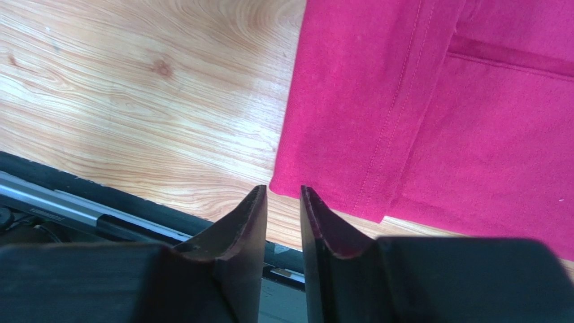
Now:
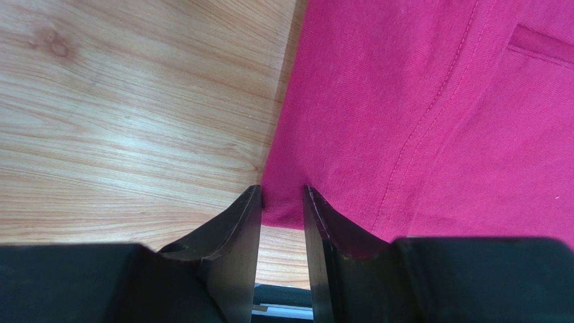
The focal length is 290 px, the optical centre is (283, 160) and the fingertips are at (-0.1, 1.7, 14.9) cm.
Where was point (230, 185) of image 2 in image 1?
[256, 161]
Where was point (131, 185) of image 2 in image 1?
[195, 155]
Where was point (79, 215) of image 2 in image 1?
[166, 173]
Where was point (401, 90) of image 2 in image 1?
[368, 92]
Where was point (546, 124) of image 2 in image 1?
[528, 125]
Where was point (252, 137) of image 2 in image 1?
[271, 127]
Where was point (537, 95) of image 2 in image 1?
[510, 98]
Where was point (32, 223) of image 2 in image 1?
[142, 175]
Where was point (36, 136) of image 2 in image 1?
[148, 121]
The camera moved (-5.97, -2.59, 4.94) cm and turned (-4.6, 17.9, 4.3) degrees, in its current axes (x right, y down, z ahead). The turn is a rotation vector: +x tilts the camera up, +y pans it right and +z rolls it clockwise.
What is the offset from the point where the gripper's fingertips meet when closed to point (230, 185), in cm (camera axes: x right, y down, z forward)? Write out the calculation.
Same point in image 1: (256, 161)
Lens distortion: small
Without the rotation = (256, 161) rotated by (4.6, -17.9, -4.3) degrees = (158, 142)
Shift in x = 158 - 230 = -72 px
Pixels from centre = 158 - 283 = -125 px
Depth = (focal length * move right - pixels from centre * move ahead) / shift = (290 * (-5.97) - (-125) * 4.94) / (-72) = (-1731.3 - (-617.5)) / (-72) = -1113.8 / (-72) = 15.5 cm
Right of the camera = (x - centre x) * depth / focal length = (230 - 283) * 15.5 / 290 = -2.8 cm
Down from the camera = (y - centre y) * depth / focal length = (185 - 160) * 15.5 / 290 = 1.3 cm
From the fingertips = (right, down, depth) - fingertips = (-2.8, 1.3, 15.5) - (-0.1, 1.7, 14.9) = (-2.7, -0.4, 0.6) cm
Would closing now pinch that exact spot? maybe
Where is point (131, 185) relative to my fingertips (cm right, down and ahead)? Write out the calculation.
Same point in image 1: (195, 155)
Lens distortion: small
Without the rotation = (195, 155) rotated by (4.6, -17.9, -4.3) degrees = (80, 140)
Shift in x = 80 - 131 = -51 px
Pixels from centre = 80 - 283 = -203 px
Depth = (focal length * move right - pixels from centre * move ahead) / shift = (290 * (-5.97) - (-203) * 4.94) / (-51) = (-1731.3 - (-1002.82)) / (-51) = -728.48 / (-51) = 14.3 cm
Right of the camera = (x - centre x) * depth / focal length = (131 - 283) * 14.3 / 290 = -7.5 cm
Down from the camera = (y - centre y) * depth / focal length = (185 - 160) * 14.3 / 290 = 1.2 cm
From the fingertips = (right, down, depth) - fingertips = (-7.5, 1.2, 14.3) - (-0.1, 1.7, 14.9) = (-7.4, -0.5, -0.6) cm
Would closing now pinch that exact spot? no
